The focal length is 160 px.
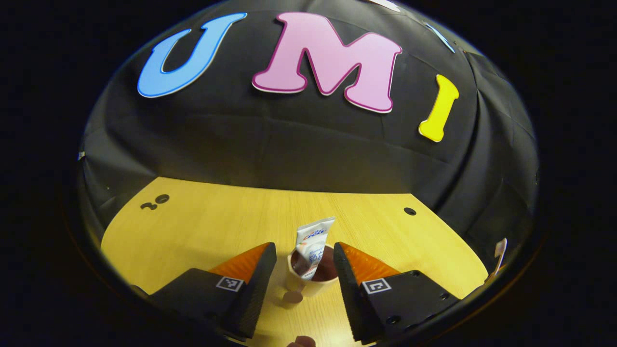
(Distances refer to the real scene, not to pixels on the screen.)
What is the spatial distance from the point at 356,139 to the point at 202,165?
46.1 cm

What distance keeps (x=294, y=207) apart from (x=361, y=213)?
0.668ft

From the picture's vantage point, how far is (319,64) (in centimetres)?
25.0

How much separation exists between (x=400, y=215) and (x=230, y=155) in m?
0.579

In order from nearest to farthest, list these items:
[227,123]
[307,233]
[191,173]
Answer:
[307,233]
[227,123]
[191,173]

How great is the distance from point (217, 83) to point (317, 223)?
15.12 inches

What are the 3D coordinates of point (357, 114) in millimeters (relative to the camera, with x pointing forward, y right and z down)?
(348, 128, -181)

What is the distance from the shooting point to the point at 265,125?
0.343 metres

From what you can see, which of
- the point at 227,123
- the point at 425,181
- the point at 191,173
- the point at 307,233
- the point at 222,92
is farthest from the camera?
the point at 425,181

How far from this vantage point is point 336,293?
0.642 ft

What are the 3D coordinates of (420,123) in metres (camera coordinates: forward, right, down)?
(0.373, 0.366, -0.202)

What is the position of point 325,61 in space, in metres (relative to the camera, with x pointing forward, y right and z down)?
(0.245, 0.040, -0.291)

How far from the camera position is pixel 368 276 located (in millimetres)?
79

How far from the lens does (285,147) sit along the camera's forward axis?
39.4 cm

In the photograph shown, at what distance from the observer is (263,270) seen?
95 millimetres

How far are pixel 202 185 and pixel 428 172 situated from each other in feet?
2.892

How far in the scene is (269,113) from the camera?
32.3 centimetres

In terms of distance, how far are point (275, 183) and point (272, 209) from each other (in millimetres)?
109

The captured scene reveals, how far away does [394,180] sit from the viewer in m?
0.525

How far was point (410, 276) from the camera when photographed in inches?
2.37

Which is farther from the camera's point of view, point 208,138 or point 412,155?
point 412,155

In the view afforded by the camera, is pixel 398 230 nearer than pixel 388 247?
No
